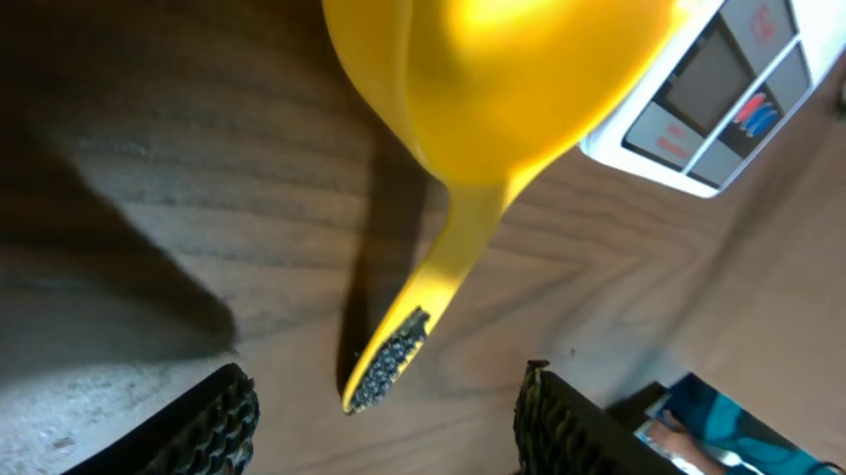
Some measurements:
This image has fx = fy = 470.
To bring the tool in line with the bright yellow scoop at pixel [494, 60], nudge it right.
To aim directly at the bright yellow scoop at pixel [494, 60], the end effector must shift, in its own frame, up.
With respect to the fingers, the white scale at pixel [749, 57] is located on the right.
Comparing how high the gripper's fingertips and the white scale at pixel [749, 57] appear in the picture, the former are lower.
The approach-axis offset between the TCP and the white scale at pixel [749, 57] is 8.3 cm.
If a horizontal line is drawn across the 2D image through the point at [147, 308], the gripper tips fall below it.
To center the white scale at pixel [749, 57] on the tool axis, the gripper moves 11.3 cm to the right and 5.8 cm up.
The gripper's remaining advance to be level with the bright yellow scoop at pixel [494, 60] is 1.9 cm.
